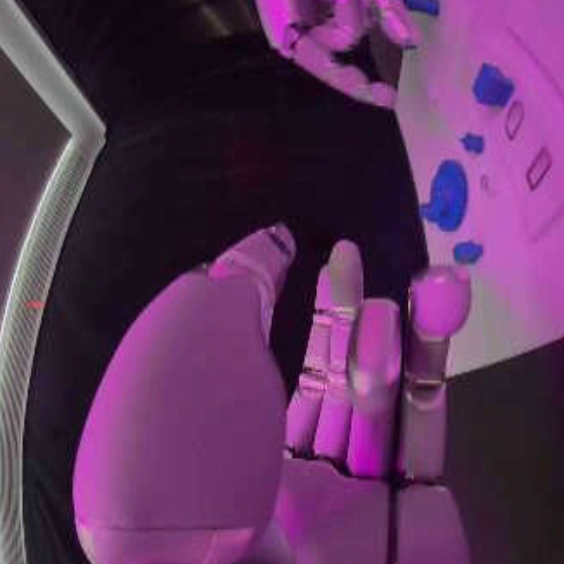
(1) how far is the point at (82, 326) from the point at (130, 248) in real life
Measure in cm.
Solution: Around 36.7 cm, point to point.
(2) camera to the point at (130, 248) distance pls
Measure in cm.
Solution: I'd estimate 93.5 cm.
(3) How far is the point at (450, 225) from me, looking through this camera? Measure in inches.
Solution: I'd say 8.7 in.
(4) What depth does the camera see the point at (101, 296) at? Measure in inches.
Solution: 34.0 in.
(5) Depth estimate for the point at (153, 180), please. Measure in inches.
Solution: Roughly 42.6 in.
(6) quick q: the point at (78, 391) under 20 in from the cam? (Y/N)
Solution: N
